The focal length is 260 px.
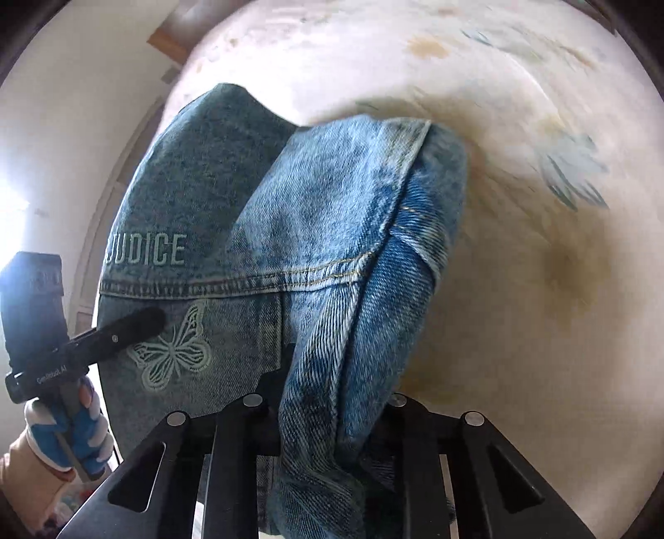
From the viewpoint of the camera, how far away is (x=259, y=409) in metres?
0.074

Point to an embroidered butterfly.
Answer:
(172,353)

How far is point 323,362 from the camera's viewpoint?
7.4 centimetres

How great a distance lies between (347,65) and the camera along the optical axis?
224 millimetres

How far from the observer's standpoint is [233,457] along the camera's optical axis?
0.051 metres

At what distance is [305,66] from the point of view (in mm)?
272

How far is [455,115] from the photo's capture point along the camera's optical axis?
143 millimetres

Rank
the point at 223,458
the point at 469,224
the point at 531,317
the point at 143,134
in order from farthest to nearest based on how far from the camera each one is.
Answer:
the point at 143,134 → the point at 469,224 → the point at 531,317 → the point at 223,458

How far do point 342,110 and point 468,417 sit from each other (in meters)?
0.247

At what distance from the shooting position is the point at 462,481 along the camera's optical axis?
4.7cm

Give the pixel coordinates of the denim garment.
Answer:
(353, 216)

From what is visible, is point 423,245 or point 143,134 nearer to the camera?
point 423,245

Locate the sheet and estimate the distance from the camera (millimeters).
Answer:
(540, 311), 94 millimeters

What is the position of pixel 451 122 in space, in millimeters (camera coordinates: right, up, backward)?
(90, 117, -143)

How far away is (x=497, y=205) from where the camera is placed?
4.63 inches

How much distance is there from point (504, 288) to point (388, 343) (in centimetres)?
8.1

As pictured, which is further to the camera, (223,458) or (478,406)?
(478,406)

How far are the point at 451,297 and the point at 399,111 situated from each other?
0.505 ft

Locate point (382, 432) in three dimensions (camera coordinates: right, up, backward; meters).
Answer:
(0.018, -0.048, -0.070)
